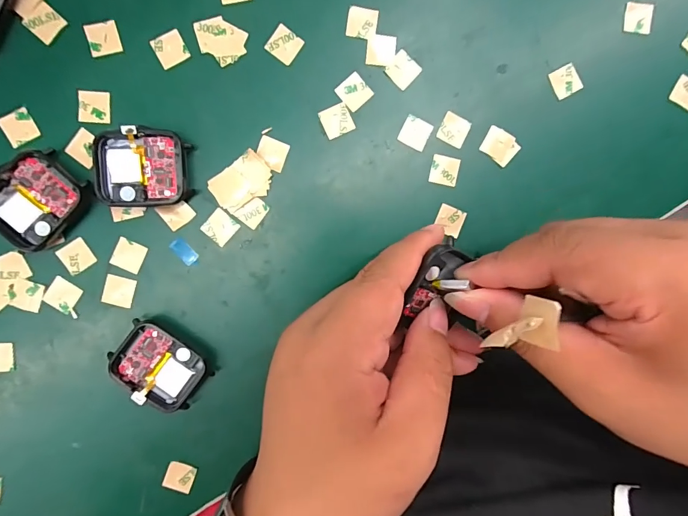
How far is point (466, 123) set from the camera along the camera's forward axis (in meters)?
0.21

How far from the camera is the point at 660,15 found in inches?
8.39

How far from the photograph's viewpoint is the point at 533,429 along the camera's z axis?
210 mm

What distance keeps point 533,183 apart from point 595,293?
0.351ft

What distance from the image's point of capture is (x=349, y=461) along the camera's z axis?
14.0 cm

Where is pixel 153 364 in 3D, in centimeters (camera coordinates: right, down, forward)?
(-10.0, 5.6, 20.2)

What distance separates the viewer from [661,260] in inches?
4.67

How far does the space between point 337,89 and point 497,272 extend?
0.411 ft

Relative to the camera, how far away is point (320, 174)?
0.21 metres

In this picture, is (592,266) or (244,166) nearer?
(592,266)

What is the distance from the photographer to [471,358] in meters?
0.19

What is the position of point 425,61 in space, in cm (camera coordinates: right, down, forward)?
(4.3, -10.5, 20.6)

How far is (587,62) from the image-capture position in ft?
0.70

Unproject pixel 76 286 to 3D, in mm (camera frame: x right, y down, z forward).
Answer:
(-140, 15, 203)

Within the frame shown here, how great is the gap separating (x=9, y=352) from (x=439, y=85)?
26.9cm

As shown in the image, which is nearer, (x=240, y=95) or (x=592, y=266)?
(x=592, y=266)

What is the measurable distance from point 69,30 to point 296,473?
0.768ft

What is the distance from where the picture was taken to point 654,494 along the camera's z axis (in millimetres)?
169

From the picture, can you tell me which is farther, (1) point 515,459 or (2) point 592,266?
(1) point 515,459

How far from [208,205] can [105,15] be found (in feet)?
0.35

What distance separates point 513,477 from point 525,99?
0.20 m
